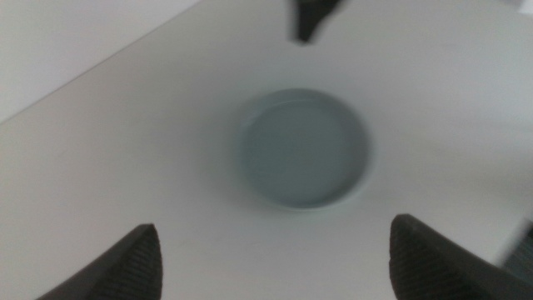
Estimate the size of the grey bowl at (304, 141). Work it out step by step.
True size ≈ 18.0 cm
Opposite edges: (238, 149), (369, 149)
Apparent size = 369 - 238 = 131 px
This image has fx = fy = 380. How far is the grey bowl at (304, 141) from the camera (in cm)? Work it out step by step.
Distance from the camera = focal length · true size / apparent size = 380 · 18.0 / 131 = 52.2 cm
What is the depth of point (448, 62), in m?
0.601
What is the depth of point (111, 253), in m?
0.094
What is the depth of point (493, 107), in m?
0.549
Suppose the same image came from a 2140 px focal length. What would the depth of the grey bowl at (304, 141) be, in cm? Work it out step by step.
Distance from the camera = focal length · true size / apparent size = 2140 · 18.0 / 131 = 294.0 cm
